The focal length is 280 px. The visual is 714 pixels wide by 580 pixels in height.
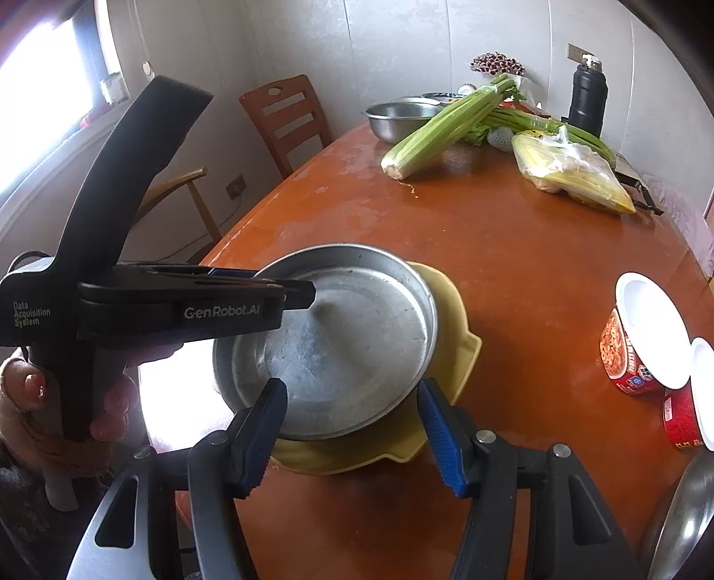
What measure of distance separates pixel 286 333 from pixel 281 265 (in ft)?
0.159

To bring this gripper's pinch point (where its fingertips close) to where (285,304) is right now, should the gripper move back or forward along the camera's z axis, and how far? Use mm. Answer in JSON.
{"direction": "forward", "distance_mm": 28}

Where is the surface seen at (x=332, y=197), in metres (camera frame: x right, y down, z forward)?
(-0.028, -0.149, 0.336)

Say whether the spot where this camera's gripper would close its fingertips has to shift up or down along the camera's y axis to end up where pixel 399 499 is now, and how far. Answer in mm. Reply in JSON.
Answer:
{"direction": "down", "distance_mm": 75}

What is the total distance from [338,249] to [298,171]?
12.25 inches

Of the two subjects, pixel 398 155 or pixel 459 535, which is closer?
pixel 459 535

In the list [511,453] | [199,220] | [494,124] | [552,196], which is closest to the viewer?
[511,453]

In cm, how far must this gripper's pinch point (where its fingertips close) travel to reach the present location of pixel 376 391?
1.2

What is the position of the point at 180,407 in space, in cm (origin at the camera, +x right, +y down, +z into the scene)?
(-14.4, 7.9, 18.5)

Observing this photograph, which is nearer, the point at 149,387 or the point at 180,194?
the point at 149,387

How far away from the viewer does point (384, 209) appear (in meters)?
0.303

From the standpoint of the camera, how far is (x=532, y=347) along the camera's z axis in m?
0.178

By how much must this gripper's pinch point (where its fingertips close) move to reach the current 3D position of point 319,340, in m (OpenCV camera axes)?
(-0.022, -0.020, 0.033)

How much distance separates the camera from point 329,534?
0.406ft

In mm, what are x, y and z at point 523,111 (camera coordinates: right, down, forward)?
(331, -391, 348)

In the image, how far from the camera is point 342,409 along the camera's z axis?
0.433 feet

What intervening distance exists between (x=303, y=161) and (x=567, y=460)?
1.437 metres

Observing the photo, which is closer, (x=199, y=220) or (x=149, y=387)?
(x=149, y=387)

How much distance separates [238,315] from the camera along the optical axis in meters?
0.096

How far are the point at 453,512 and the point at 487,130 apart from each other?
57.7cm

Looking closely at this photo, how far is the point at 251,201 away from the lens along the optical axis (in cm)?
116.1

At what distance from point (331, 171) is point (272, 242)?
0.177 metres

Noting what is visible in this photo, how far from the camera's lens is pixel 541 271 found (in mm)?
221

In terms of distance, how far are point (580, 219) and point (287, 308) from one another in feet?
1.282

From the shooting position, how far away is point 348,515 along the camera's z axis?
0.429 ft

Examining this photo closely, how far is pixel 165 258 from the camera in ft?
2.586

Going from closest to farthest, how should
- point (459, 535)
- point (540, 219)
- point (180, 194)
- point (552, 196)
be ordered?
point (459, 535) → point (540, 219) → point (552, 196) → point (180, 194)
